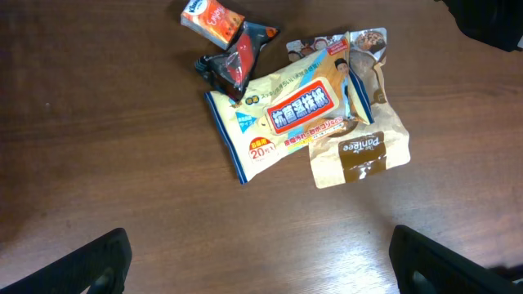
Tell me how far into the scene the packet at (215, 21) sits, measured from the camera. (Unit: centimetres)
approx. 35.8 centimeters
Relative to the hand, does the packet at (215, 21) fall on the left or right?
left
